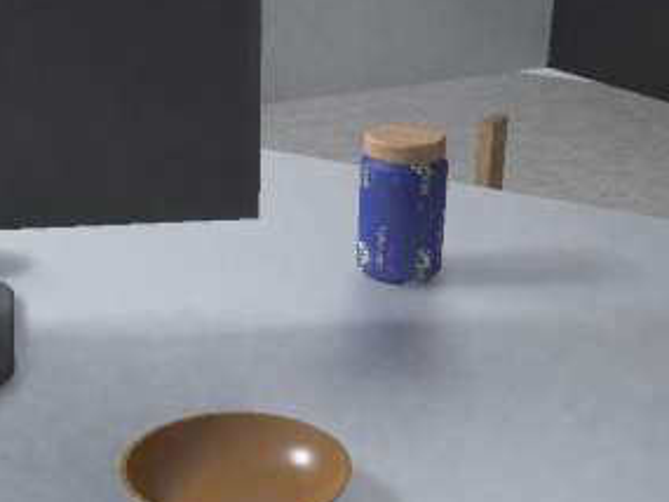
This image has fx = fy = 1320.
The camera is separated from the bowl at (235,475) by 70 cm.
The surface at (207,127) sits 85 cm from the camera.
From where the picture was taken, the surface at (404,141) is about 95 cm away.
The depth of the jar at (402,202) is 96 cm.
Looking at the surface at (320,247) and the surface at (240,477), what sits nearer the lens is the surface at (240,477).
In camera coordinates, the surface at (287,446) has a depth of 71 cm.
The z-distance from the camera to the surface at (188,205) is 87 cm.
